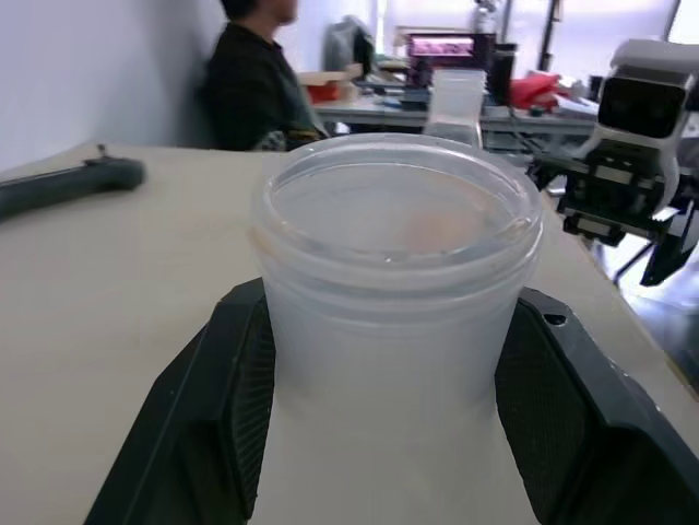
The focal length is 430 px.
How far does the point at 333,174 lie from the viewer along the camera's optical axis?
0.296 ft

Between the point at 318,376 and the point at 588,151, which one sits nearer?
the point at 318,376

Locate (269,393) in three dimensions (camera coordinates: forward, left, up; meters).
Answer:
(0.077, 0.014, -0.023)

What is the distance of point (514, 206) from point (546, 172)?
24.0cm

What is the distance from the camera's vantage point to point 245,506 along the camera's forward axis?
6.8cm

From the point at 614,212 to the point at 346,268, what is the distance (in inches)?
10.93

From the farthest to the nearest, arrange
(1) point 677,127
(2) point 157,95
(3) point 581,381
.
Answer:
(2) point 157,95 > (1) point 677,127 > (3) point 581,381

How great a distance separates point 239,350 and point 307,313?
12mm

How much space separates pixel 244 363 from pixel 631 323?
0.34 meters

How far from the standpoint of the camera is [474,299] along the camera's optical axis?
0.07 metres

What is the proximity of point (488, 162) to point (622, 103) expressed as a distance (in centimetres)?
22.9

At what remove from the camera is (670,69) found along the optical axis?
0.24m

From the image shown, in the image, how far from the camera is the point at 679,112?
0.783 ft

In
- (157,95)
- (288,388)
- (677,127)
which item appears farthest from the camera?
(157,95)

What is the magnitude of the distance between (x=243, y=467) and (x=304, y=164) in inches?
2.22

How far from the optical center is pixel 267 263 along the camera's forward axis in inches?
2.79

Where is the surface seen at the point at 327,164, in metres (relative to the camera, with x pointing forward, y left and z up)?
(0.090, 0.005, 0.021)

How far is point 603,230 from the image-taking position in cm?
28.6

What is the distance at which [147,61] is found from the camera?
33.46 inches

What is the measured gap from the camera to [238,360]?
0.06 meters

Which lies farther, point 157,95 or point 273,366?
point 157,95

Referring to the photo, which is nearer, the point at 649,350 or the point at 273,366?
the point at 273,366

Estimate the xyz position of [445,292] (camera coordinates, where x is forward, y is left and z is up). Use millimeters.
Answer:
(62, -14, -4)
